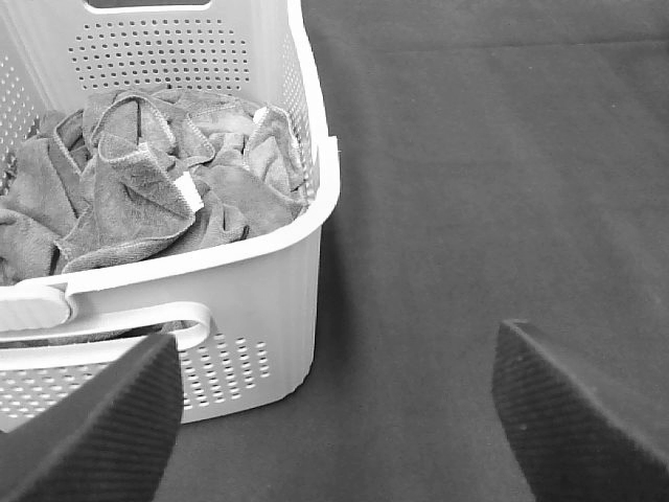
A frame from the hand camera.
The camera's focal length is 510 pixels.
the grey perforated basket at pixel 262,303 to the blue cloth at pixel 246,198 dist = 0.174 metres
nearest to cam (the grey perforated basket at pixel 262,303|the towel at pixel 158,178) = the grey perforated basket
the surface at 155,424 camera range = 0.104 metres
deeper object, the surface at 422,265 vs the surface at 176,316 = the surface at 422,265
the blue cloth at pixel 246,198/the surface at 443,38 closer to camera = the blue cloth at pixel 246,198
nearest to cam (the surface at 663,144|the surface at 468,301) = the surface at 468,301
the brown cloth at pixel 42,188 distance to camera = 0.408 metres
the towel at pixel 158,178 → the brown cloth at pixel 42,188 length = 0.125 metres
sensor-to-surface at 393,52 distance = 0.693 metres
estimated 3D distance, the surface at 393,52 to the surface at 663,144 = 0.339 metres
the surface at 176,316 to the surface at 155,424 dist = 0.141 metres
